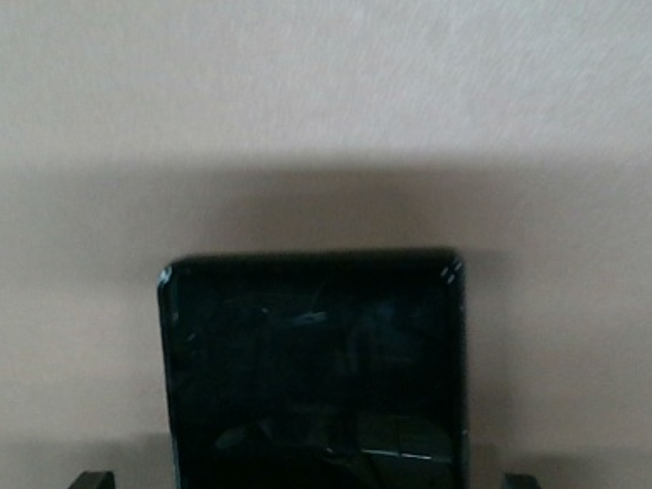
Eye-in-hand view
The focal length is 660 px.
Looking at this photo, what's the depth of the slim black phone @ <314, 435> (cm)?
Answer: 14.2
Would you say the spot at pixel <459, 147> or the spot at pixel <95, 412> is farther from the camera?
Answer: spot at pixel <95, 412>
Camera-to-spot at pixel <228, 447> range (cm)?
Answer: 14.7
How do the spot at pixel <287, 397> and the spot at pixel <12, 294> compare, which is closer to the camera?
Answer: spot at pixel <287, 397>
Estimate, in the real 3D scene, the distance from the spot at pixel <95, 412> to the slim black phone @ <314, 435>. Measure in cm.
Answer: 6.2
